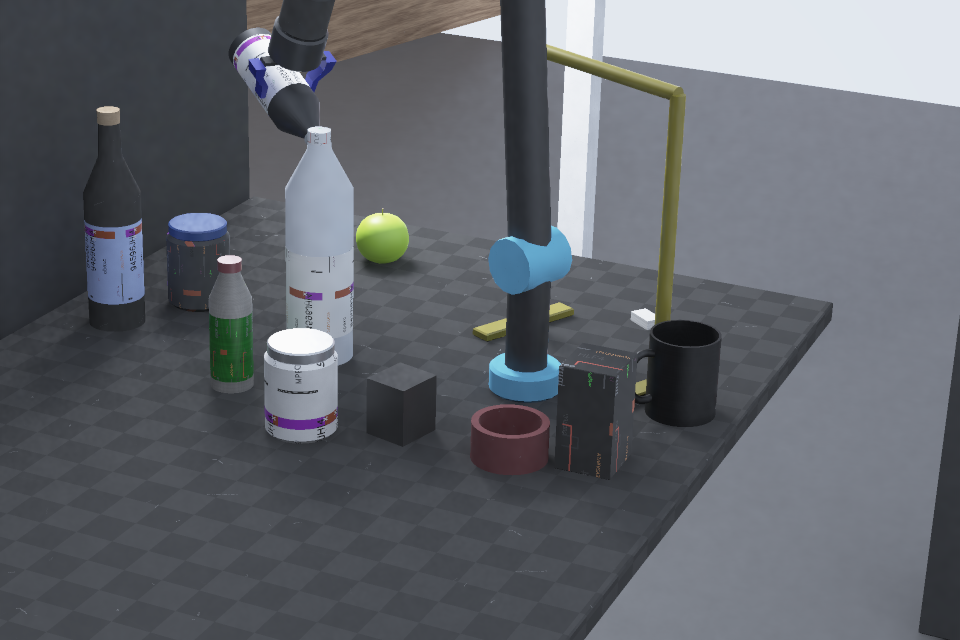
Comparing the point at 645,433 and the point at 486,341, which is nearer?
the point at 645,433

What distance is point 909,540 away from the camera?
3.953 m

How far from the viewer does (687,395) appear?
2470 millimetres

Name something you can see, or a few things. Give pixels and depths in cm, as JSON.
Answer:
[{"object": "bottle", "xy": [320, 245], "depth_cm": 255.6}]

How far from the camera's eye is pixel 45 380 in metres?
2.561

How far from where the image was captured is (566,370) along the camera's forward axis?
2.319 meters

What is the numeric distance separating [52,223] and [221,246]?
0.236m

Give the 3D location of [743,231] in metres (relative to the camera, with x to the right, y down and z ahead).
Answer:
(0.735, -0.247, 5.583)

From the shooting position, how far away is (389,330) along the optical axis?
2.744m

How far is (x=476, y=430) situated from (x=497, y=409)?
64mm

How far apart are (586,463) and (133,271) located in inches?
28.42

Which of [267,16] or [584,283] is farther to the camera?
[267,16]

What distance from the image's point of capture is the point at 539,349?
253.4 cm

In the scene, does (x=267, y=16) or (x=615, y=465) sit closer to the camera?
(x=615, y=465)

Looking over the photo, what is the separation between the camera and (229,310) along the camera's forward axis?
249.7cm

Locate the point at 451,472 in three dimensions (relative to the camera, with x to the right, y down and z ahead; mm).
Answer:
(-34, 179, 2355)

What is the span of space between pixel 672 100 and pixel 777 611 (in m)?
1.521

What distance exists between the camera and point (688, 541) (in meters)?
3.923
